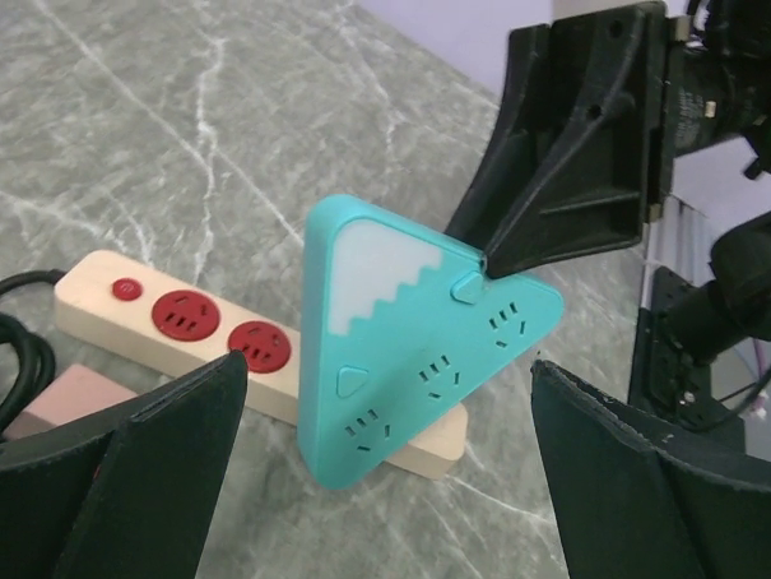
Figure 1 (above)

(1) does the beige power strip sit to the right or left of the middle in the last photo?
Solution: left
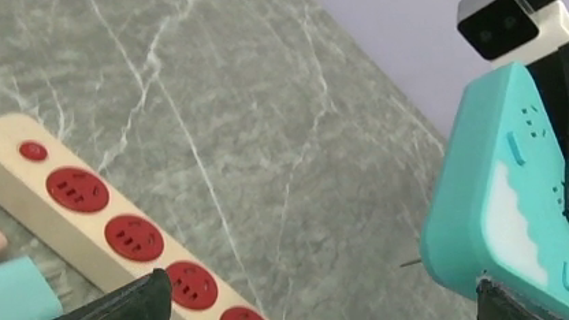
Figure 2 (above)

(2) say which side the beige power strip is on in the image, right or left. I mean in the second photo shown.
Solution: left
